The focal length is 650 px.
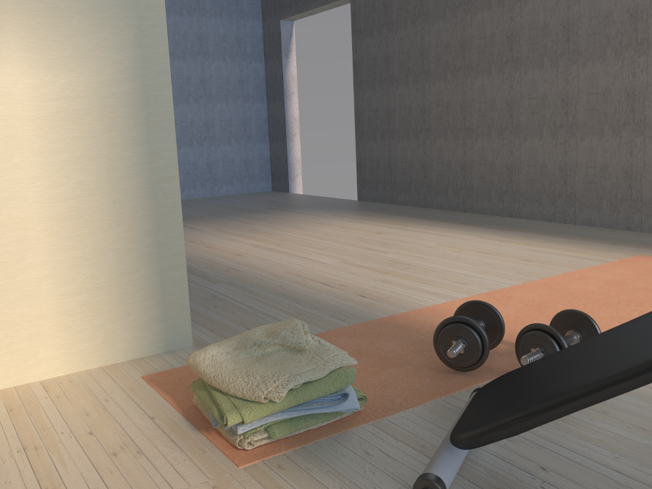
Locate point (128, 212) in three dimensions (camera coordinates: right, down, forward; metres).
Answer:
(-0.66, -0.11, 2.19)

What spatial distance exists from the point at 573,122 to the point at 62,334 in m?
3.76

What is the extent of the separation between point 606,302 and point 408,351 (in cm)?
101

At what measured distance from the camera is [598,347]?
1.38 metres

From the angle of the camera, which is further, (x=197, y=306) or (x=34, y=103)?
(x=197, y=306)

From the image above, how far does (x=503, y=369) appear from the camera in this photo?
201 centimetres

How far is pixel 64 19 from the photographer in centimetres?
200

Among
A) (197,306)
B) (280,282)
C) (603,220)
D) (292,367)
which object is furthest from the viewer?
(603,220)

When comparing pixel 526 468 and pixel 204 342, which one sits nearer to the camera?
pixel 526 468

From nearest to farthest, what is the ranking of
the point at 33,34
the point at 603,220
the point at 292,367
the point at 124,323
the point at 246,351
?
1. the point at 292,367
2. the point at 246,351
3. the point at 33,34
4. the point at 124,323
5. the point at 603,220

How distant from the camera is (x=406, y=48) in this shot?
5.92 metres

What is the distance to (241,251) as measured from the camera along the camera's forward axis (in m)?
4.23

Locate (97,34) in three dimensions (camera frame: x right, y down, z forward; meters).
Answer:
(-0.73, -0.67, 2.06)

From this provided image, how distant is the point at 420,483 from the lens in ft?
4.25

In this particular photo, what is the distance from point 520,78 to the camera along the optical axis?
4.91 m

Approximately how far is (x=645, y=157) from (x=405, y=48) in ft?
8.27

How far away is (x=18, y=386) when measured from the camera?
2.05 meters

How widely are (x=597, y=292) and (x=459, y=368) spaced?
1.17 metres

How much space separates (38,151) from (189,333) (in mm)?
808

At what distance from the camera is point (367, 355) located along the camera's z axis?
218 cm

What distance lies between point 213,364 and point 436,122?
4440mm

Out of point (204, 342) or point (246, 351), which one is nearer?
point (246, 351)

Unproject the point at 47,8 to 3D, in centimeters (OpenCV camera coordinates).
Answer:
(-85, -72, 197)
